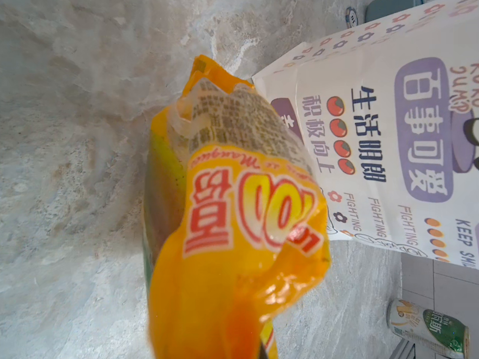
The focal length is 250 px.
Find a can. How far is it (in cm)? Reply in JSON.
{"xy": [428, 328], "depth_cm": 46.1}
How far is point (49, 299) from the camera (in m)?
0.15
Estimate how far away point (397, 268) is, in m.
0.56
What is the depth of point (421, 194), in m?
0.18
